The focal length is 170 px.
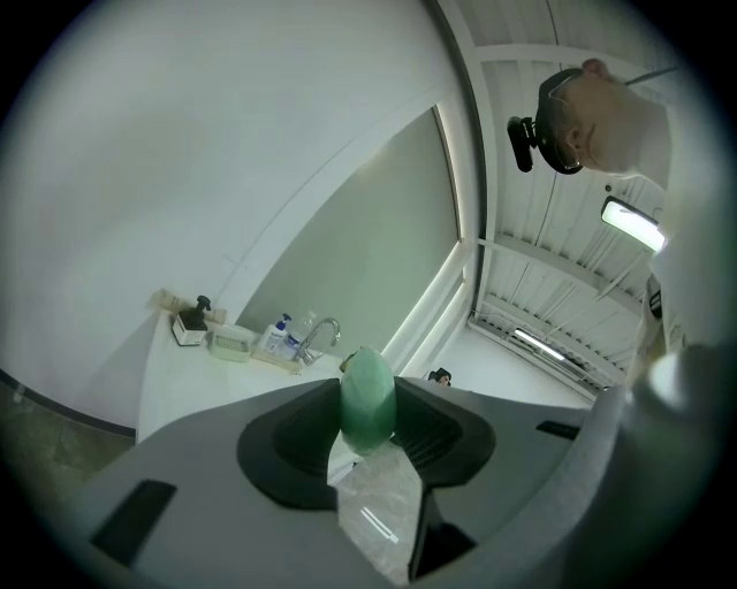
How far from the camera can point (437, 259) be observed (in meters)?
1.71

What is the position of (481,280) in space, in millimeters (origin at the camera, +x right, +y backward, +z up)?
(1819, -2460, 247)

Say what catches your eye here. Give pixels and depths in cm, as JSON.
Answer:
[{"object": "small dish", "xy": [229, 342], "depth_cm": 43.2}, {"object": "soap", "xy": [370, 398], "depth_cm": 8.1}]

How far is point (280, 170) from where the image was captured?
411 mm

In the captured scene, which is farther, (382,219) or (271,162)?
(382,219)

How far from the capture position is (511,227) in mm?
1527

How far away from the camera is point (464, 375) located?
3.56 metres

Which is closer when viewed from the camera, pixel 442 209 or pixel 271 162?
pixel 271 162

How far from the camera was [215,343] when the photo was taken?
0.39 meters

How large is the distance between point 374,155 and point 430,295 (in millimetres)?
1435

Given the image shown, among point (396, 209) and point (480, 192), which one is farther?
point (480, 192)

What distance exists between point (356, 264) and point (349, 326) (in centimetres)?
44.4

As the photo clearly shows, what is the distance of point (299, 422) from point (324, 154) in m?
0.67

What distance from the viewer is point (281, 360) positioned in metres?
0.57

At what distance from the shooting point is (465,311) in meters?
3.23

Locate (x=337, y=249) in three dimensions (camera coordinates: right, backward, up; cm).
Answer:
(-14.8, -86.2, 23.8)

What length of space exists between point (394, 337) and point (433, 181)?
1.49 metres

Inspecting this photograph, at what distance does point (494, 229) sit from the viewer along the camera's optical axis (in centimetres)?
156.2
